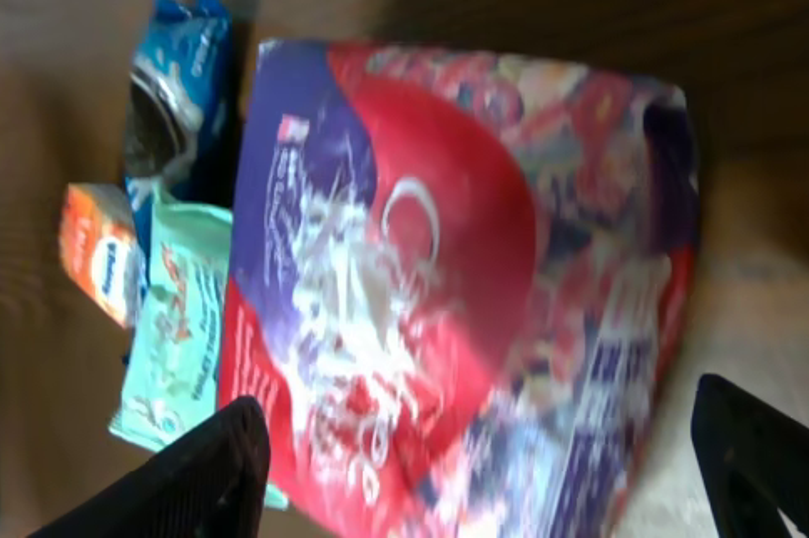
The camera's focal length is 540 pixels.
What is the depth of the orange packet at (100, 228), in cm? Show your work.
Physical span: about 6.3 cm
Edge pixels: (100, 186), (100, 304)
Span in pixels = 304 - 186 = 118 px
Distance = focal length * physical span / span in pixels = 540 * 6.3 / 118 = 28.8 cm
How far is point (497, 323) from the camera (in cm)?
10.7
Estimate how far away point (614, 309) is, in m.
0.101
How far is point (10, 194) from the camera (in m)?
0.419
